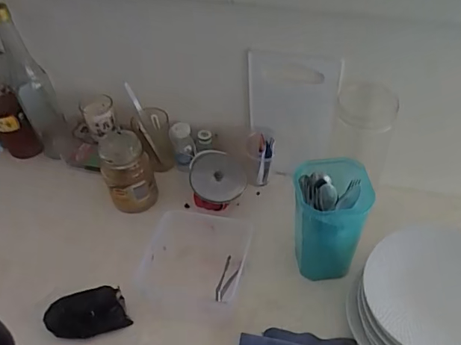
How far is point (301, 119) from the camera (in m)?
0.747
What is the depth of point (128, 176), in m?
0.716
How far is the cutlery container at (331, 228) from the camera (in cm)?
65.7
